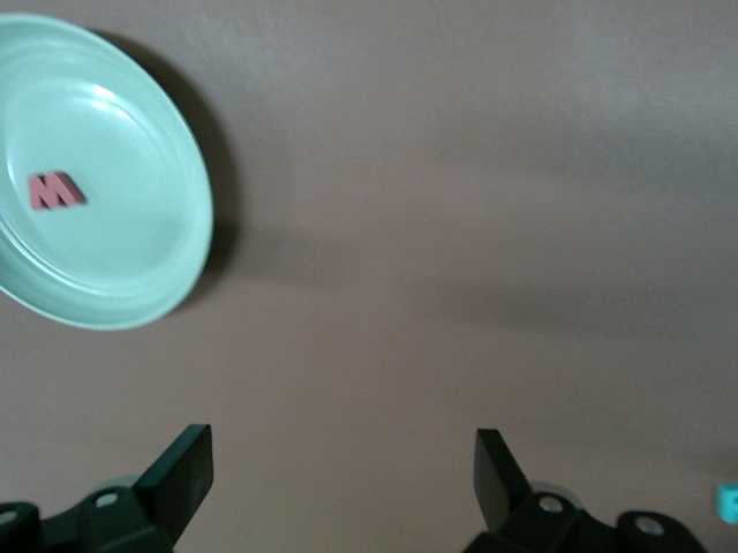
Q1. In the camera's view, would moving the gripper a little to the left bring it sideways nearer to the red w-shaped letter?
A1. yes

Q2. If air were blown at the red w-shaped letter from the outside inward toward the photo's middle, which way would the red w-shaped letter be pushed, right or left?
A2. right

